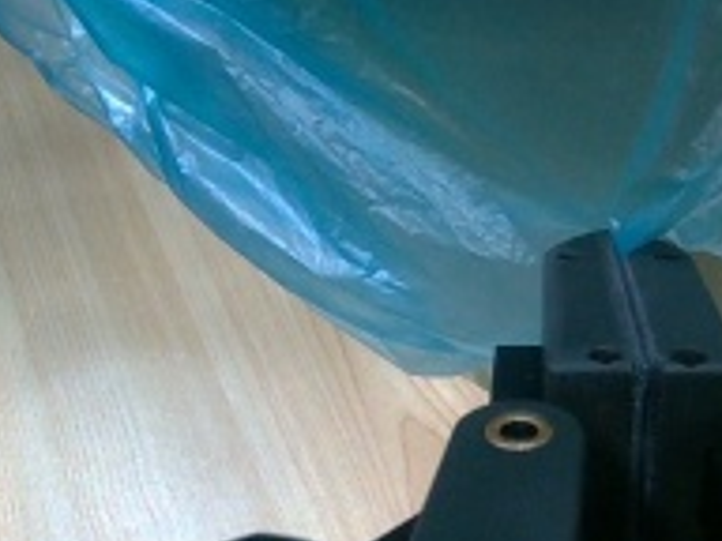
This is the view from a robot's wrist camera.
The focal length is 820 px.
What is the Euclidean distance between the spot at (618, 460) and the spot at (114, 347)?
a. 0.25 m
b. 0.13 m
a. 0.25 m
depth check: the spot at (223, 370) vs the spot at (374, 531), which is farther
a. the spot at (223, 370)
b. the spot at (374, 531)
a. the spot at (223, 370)
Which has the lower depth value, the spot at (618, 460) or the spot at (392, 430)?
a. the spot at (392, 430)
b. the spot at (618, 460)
b. the spot at (618, 460)
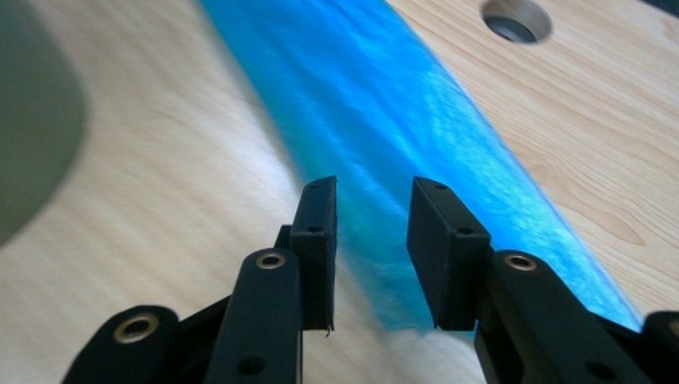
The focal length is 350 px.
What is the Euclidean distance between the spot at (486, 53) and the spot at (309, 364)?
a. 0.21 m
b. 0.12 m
a. 0.21 m
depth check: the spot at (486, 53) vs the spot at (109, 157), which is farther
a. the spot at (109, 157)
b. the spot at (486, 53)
b. the spot at (486, 53)
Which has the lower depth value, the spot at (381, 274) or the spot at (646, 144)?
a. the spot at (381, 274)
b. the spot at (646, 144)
a. the spot at (381, 274)
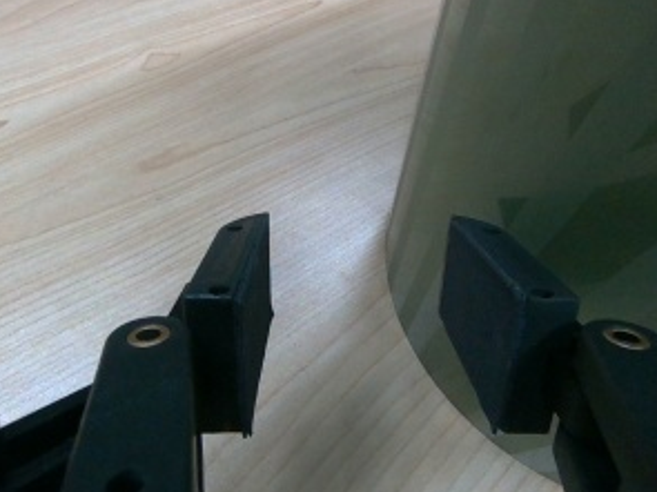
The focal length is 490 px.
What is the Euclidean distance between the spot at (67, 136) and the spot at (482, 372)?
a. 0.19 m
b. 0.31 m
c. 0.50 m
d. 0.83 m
a. 0.19 m
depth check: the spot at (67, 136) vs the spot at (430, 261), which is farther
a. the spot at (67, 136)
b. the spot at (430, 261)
a. the spot at (67, 136)
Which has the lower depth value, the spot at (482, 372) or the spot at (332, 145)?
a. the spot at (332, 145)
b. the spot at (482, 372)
b. the spot at (482, 372)
